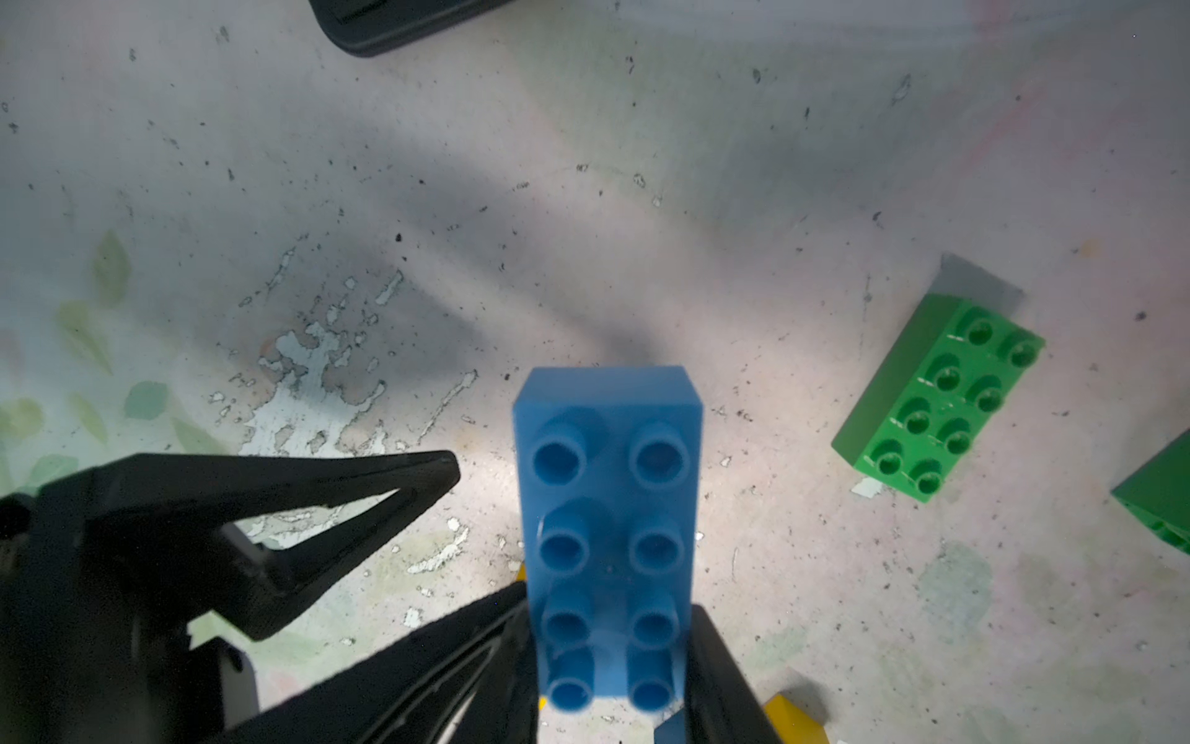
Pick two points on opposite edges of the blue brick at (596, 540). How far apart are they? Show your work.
Actual size ≈ 3.3 cm
Opposite edges: (523, 541), (695, 540)
Apparent size = √((695 − 523)² + (541 − 540)²) = 172 px
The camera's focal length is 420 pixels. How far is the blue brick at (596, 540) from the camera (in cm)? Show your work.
Depth = focal length × actual size ÷ apparent size = 420 × 3.3 ÷ 172 = 8.1 cm
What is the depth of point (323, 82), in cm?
15.0
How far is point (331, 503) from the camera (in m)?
0.118
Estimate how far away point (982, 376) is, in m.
0.142
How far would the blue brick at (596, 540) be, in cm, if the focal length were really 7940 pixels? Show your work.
Depth = focal length × actual size ÷ apparent size = 7940 × 3.3 ÷ 172 = 152.3 cm
